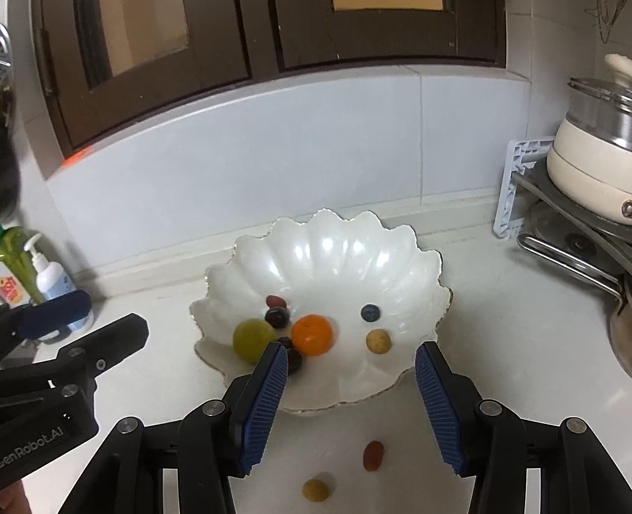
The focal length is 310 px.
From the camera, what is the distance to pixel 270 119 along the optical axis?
1.182 ft

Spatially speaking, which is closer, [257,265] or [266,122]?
[266,122]

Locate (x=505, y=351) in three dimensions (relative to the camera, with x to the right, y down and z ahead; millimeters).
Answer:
(211, 107, 290)

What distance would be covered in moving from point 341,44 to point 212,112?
198 millimetres

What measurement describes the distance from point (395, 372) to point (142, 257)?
43.3 cm

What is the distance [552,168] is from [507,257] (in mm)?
158

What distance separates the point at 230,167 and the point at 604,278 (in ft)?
1.66

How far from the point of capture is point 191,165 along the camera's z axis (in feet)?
1.26

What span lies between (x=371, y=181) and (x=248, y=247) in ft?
0.64

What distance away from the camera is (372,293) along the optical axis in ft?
1.26

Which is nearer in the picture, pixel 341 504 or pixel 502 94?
pixel 341 504

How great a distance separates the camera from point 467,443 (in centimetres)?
5.7

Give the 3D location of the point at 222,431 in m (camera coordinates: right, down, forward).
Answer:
(-0.027, 0.047, 0.073)

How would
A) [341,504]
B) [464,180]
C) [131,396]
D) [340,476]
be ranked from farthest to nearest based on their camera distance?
[464,180]
[131,396]
[340,476]
[341,504]

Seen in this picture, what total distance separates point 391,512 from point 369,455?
0.198 feet

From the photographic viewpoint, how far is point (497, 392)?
0.26 metres

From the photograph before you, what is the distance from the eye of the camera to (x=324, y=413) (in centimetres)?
28.3

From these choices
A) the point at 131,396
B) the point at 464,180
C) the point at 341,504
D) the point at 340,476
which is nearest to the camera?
the point at 341,504

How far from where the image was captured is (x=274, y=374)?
0.10 metres

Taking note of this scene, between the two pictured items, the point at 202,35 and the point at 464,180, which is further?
the point at 464,180

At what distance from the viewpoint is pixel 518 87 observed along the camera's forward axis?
333 millimetres

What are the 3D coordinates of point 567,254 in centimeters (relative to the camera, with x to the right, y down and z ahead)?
(30.5, -0.5, 28.6)

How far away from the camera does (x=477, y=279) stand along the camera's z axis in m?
0.38
